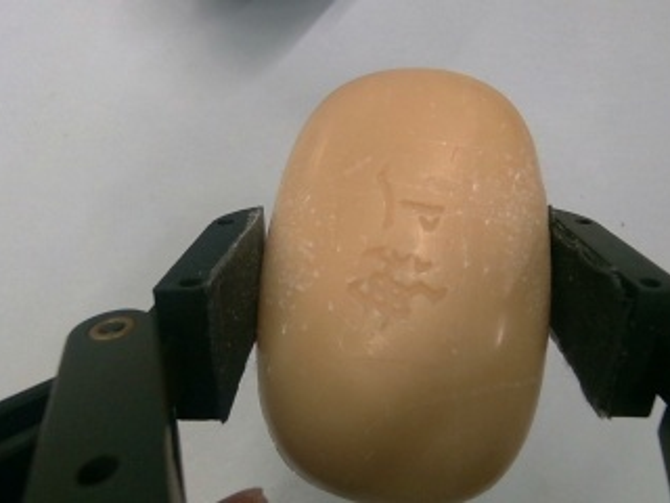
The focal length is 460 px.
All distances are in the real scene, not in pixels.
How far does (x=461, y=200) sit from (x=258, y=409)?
0.435 feet

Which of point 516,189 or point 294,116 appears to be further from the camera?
point 294,116

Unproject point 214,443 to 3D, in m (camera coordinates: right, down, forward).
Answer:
(-0.046, 0.074, 0.180)

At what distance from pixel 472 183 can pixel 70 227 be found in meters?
0.186

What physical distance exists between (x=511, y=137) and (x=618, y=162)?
127mm

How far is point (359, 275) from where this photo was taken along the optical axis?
81mm

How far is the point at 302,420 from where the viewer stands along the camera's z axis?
0.271 ft

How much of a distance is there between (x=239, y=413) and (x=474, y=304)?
0.132m

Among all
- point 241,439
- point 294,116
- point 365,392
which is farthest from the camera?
point 294,116

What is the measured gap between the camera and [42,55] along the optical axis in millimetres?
226

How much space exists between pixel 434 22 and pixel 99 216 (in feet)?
0.572

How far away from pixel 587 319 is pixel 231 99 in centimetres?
18.0

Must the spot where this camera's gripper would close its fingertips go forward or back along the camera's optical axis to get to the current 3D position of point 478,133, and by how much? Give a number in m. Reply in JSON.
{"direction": "back", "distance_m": 0.018}

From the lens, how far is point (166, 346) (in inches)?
3.01

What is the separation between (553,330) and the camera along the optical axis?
0.094m

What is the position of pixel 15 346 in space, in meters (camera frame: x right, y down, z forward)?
(-0.131, 0.039, 0.197)

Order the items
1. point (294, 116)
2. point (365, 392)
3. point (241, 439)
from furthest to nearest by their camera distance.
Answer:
point (294, 116), point (241, 439), point (365, 392)

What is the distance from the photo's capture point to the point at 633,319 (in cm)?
6.9

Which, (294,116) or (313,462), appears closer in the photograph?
(313,462)

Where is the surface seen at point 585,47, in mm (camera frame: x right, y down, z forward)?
(114, -93, 197)

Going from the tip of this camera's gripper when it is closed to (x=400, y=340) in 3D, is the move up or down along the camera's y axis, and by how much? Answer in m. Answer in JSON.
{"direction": "down", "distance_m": 0.020}

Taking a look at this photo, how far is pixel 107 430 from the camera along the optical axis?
0.056 meters

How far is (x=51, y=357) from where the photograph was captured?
0.194 m

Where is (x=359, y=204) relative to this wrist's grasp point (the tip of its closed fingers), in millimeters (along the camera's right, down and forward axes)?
(-9, -4, -22)

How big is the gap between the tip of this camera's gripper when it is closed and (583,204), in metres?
0.120

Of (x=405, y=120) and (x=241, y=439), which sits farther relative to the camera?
(x=241, y=439)

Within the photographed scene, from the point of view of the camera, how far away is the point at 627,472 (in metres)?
0.162
